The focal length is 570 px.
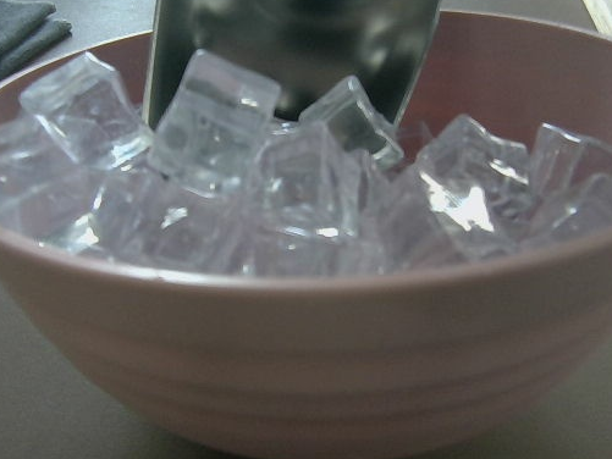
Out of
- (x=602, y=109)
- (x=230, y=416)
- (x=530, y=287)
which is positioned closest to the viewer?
(x=530, y=287)

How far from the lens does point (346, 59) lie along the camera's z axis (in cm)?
20.5

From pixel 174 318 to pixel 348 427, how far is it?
0.045 meters

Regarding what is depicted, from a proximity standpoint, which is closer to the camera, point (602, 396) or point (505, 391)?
point (505, 391)

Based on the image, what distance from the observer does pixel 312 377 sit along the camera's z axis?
101 mm

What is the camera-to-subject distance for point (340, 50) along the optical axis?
0.205 m

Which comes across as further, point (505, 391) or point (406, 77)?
point (406, 77)

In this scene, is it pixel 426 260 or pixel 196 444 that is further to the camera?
pixel 196 444

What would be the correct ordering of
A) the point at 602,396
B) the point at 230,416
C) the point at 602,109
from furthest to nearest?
the point at 602,396
the point at 602,109
the point at 230,416

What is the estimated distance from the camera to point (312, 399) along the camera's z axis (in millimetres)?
106

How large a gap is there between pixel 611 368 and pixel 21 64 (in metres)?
0.380

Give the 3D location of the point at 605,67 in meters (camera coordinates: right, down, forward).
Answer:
(0.097, -0.053, 0.185)

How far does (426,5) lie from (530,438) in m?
0.156

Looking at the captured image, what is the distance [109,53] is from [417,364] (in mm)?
160

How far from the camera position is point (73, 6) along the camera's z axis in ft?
1.454

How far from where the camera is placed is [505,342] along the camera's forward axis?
102mm

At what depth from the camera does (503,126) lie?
21.8 centimetres

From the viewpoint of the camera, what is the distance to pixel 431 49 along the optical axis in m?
0.227

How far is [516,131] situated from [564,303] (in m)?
0.130

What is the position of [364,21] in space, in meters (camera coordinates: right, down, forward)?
(0.021, -0.074, 0.202)

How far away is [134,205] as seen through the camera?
13.1 cm

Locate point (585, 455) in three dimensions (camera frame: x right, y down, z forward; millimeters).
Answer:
(94, 76, 193)

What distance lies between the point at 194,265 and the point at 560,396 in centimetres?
15.3
